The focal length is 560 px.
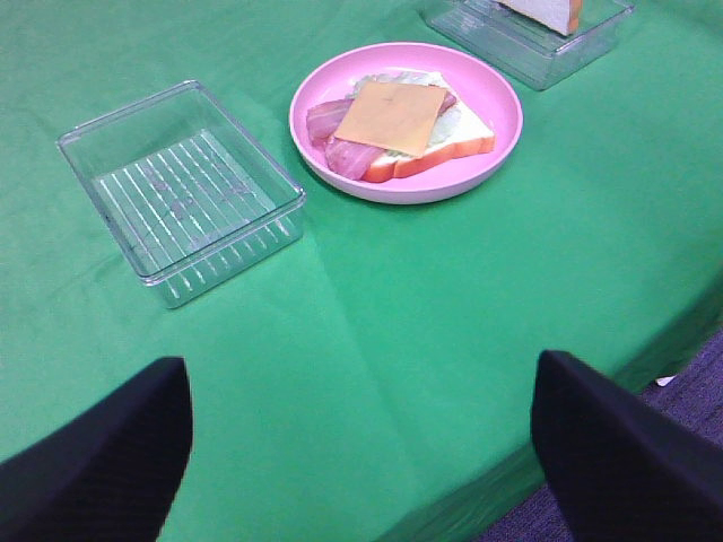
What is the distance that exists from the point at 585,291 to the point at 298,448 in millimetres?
238

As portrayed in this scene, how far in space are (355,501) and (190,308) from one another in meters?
0.185

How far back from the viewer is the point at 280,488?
34.1 centimetres

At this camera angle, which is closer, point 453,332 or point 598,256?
point 453,332

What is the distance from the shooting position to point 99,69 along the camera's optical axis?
24.42 inches

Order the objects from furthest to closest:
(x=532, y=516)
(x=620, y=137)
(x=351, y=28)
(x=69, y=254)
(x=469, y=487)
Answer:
(x=532, y=516) > (x=351, y=28) > (x=620, y=137) > (x=69, y=254) > (x=469, y=487)

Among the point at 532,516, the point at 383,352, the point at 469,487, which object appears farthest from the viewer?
the point at 532,516

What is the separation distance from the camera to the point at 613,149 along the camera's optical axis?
51.5 centimetres

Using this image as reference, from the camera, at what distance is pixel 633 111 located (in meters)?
0.548

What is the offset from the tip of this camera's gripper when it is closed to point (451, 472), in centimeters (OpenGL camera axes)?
(5.7, -10.7, -22.4)

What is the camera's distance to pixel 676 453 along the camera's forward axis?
0.079 metres

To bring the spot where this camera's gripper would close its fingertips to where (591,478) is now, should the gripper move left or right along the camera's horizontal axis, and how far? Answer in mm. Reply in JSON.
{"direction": "right", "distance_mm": 40}

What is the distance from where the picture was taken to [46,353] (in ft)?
1.317

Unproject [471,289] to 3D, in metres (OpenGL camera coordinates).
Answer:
(0.086, -0.033, -0.425)

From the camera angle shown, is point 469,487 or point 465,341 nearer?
point 469,487

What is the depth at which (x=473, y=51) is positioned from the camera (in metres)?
0.613

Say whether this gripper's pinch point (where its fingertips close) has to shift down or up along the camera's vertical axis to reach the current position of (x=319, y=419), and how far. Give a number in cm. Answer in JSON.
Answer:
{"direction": "down", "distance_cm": 8.2}

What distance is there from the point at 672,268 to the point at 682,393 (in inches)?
30.03

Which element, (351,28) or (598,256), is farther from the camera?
(351,28)

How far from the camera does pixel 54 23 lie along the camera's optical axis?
26.98 inches

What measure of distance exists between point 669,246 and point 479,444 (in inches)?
9.04

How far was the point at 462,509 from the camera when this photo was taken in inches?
14.37

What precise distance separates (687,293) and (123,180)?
47.7cm

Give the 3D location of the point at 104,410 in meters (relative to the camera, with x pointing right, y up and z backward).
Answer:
(-0.042, -0.027, -0.093)

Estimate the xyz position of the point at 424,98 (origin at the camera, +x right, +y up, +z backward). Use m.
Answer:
(0.060, 0.136, -0.515)

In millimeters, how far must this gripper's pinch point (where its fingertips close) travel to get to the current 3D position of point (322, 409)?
262

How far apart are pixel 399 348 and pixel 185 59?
1.399 ft
